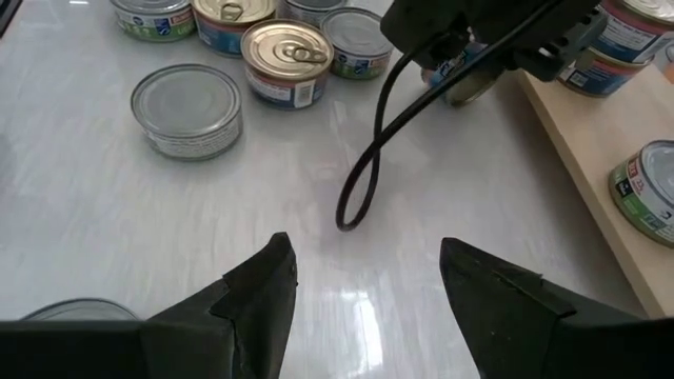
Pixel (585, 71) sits 33.9 centimeters from the camera.
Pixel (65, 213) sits 24.7 centimeters from the camera.
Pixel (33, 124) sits 28.2 centimeters from the camera.
